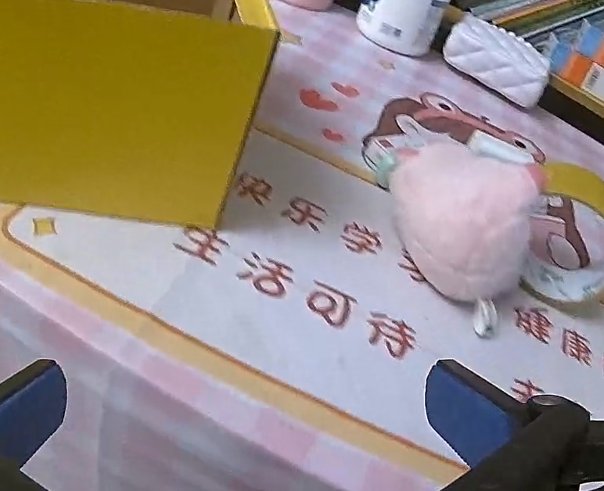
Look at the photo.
lens-to-printed mat at (x=264, y=270) distance (inches): 12.0
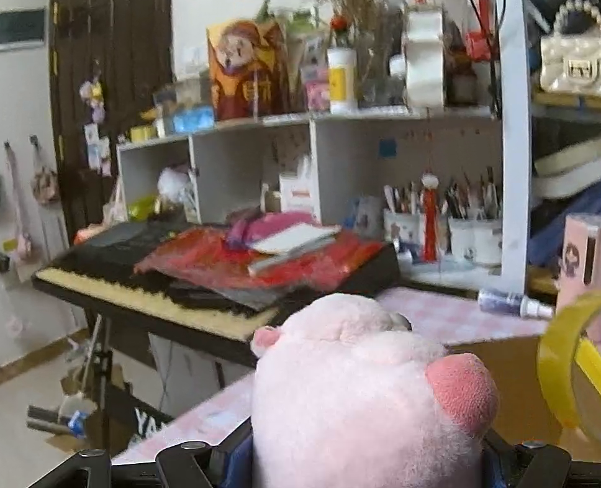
lens-to-pink plush toy at (x=365, y=417) distance (inches): 3.7
